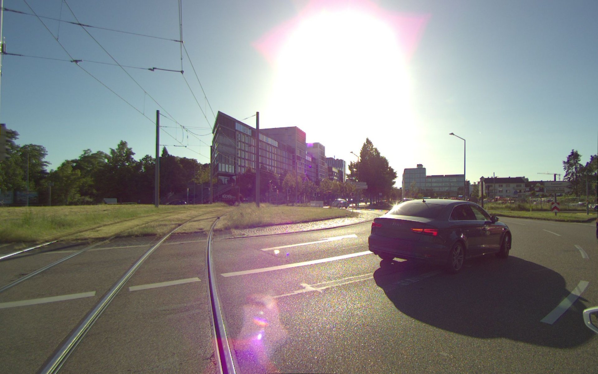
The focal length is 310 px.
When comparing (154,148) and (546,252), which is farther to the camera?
(154,148)

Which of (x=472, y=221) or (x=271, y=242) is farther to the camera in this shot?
(x=271, y=242)

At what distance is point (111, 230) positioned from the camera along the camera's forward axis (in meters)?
11.7

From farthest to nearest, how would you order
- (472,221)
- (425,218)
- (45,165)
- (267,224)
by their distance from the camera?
1. (45,165)
2. (267,224)
3. (472,221)
4. (425,218)

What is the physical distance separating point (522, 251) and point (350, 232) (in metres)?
5.19

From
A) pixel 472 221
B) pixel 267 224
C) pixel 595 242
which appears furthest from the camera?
pixel 267 224

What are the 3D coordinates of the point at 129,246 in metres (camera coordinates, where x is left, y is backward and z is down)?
(4.89, -8.71, 1.55)

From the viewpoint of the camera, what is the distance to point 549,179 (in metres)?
26.0

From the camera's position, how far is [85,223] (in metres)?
14.2

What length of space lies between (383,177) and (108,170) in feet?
186

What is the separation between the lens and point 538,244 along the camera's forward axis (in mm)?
9429

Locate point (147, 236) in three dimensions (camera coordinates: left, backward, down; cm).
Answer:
(530, -1059, 156)

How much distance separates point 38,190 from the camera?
69.8m

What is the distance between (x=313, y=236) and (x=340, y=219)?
635 centimetres

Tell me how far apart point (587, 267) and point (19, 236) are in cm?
1477

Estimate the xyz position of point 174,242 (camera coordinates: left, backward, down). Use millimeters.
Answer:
(3834, -9297, 1532)

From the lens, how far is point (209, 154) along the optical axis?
44791mm

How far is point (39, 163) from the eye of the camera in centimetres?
7647

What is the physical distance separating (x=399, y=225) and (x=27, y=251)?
363 inches

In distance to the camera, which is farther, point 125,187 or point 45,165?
point 45,165

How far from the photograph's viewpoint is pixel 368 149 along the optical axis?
7007cm

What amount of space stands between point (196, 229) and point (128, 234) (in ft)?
7.39

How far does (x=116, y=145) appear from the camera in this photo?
6374cm
